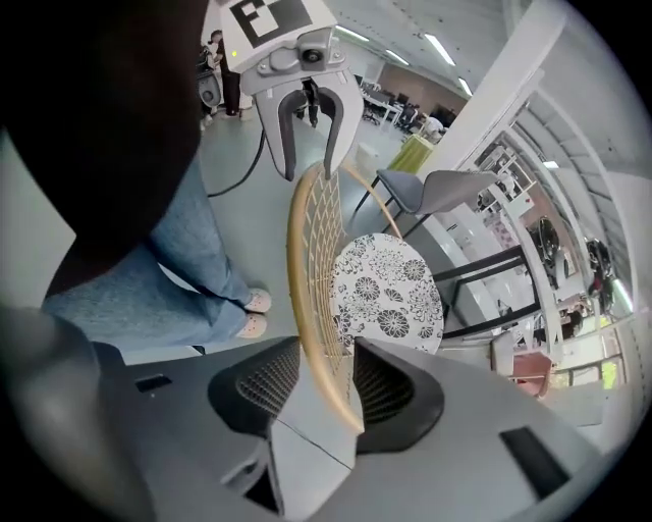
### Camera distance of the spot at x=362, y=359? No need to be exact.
approximately 90mm

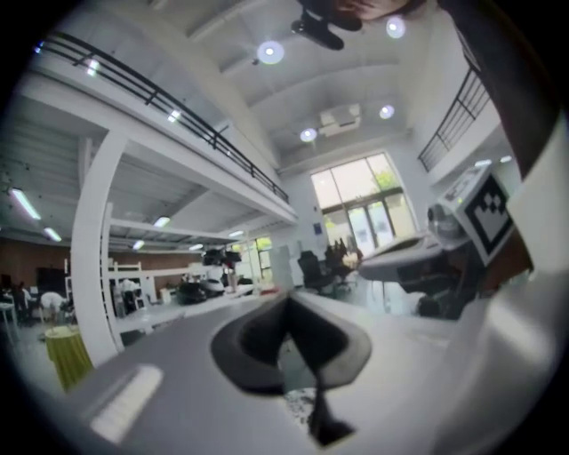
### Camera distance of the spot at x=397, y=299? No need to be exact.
approximately 1714mm

